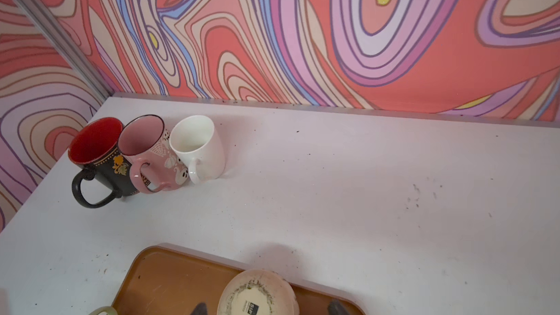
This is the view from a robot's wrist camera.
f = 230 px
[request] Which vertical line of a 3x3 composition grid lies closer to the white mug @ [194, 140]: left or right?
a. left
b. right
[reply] a.
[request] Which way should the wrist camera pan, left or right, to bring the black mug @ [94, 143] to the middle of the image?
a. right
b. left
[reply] b.
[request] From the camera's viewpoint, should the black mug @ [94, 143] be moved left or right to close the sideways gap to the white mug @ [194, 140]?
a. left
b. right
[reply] b.
